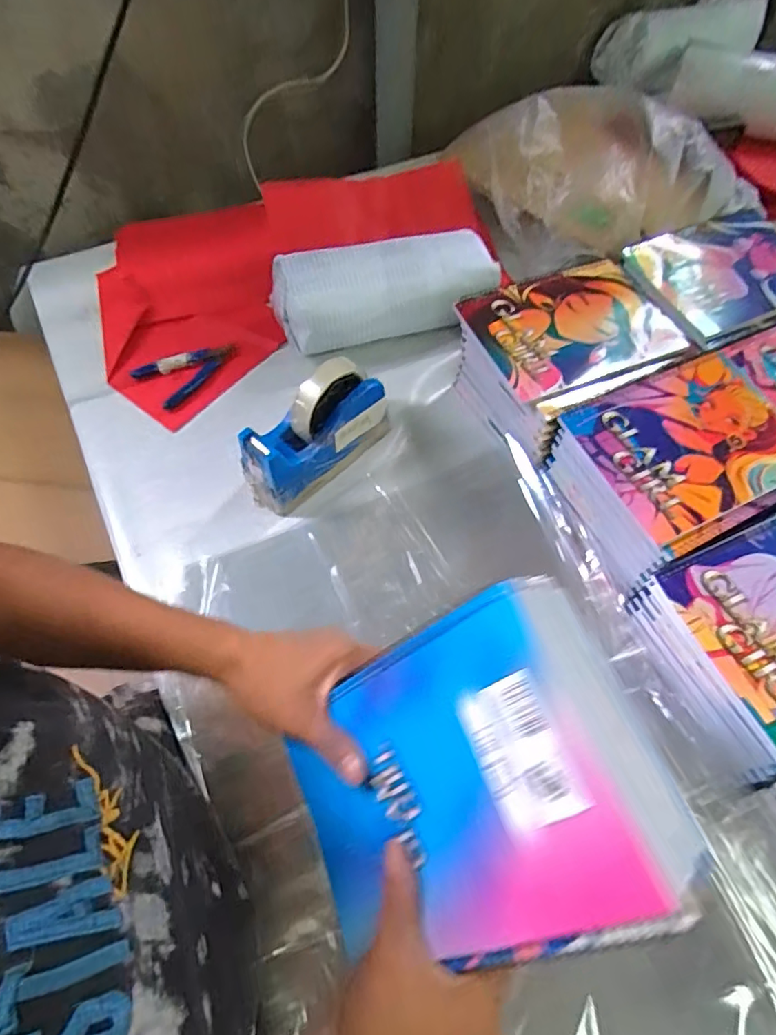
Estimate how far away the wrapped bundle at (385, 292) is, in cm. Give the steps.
Edges: (272, 308), (501, 273)
Actual size ~ 27.9 cm
Size in the image = sqrt((501 - 272)**2 + (308 - 273)**2) = 232 px
Focal length ~ 540 px
Distance = focal length * actual size / size in the image = 540 * 27.9 / 232 = 64.9 cm
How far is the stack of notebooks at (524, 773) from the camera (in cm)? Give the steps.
Edges: (493, 585), (601, 948)
Actual size ~ 21.3 cm
Size in the image = sqrt((601 - 493)**2 + (948 - 585)**2) = 379 px
Distance = focal length * actual size / size in the image = 540 * 21.3 / 379 = 30.3 cm
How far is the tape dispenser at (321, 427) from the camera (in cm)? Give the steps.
Edges: (249, 487), (379, 380)
Actual size ~ 16.8 cm
Size in the image = sqrt((379 - 249)**2 + (487 - 380)**2) = 168 px
Distance = focal length * actual size / size in the image = 540 * 16.8 / 168 = 54.0 cm
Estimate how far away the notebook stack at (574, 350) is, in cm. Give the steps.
Edges: (471, 405), (633, 286)
Actual size ~ 21.8 cm
Size in the image = sqrt((633 - 471)**2 + (405 - 286)**2) = 201 px
Distance = focal length * actual size / size in the image = 540 * 21.8 / 201 = 58.6 cm
